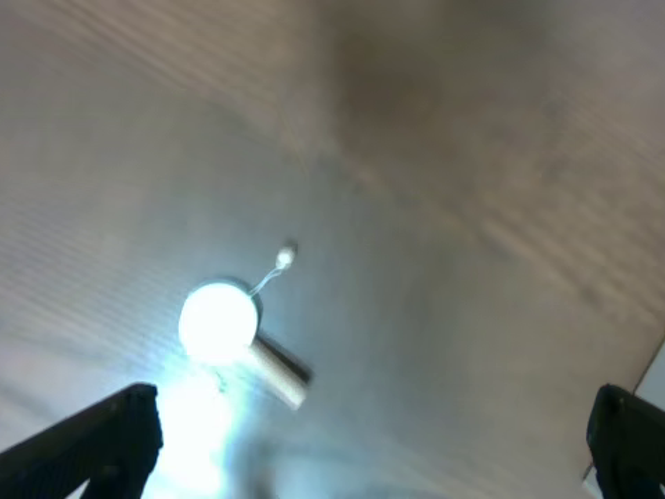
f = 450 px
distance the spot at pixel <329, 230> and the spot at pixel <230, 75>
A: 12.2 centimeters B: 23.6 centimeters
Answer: A
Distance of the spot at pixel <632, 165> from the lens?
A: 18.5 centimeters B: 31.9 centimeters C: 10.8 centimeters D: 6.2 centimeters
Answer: B
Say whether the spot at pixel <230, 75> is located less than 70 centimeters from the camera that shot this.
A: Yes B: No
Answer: A
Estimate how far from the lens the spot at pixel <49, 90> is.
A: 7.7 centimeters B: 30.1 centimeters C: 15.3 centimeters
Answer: B
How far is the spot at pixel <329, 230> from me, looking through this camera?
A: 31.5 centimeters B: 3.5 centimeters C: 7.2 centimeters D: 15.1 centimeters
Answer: A
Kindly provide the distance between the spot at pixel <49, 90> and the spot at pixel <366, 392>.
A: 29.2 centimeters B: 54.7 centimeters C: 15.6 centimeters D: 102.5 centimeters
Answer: A
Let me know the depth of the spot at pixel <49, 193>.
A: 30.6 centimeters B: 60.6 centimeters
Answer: A
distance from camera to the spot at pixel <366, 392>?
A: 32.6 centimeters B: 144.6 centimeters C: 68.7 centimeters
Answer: A
